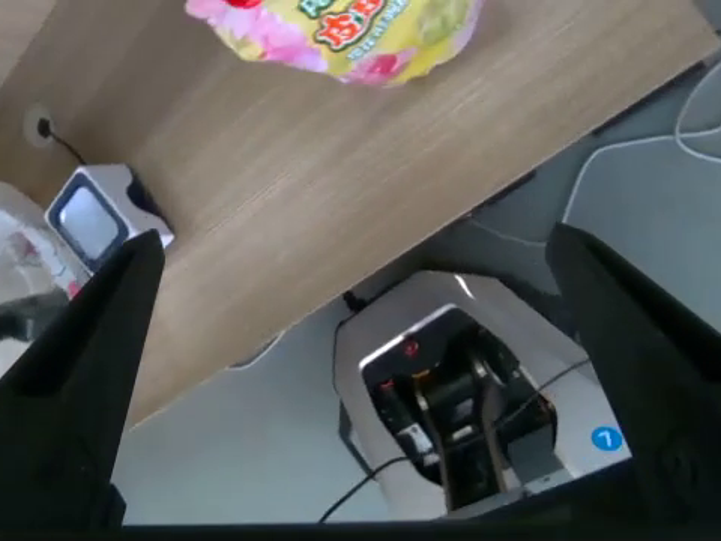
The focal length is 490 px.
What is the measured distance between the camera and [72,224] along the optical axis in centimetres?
50.8

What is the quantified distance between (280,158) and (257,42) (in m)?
0.178

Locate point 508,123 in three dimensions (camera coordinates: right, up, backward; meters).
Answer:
(0.120, 0.120, -0.416)

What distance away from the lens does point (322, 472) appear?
1.382 m

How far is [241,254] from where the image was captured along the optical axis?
510 millimetres

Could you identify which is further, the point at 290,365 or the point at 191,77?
the point at 290,365

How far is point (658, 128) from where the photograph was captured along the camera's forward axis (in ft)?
3.553

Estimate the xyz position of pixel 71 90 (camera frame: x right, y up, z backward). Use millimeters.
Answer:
(-344, 214, -554)

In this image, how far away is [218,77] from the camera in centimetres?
48.6

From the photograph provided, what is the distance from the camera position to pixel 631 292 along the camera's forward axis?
0.099 m

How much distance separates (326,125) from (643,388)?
407 millimetres

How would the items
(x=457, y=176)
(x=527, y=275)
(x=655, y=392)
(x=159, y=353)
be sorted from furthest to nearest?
(x=527, y=275) → (x=159, y=353) → (x=457, y=176) → (x=655, y=392)

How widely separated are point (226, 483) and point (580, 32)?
1.513m

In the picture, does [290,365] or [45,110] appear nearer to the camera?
[45,110]

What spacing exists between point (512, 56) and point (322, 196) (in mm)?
199

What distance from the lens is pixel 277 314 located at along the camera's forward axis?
1.663 ft

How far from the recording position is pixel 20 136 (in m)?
0.593

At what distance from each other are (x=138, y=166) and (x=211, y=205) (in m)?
0.108

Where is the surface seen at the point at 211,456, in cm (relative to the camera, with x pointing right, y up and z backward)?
(-46.7, -58.1, -150.0)

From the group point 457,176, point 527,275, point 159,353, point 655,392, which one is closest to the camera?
point 655,392

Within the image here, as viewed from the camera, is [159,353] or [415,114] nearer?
[415,114]

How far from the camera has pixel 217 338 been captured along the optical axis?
1.762 feet

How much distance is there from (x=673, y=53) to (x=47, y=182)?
66.7 centimetres
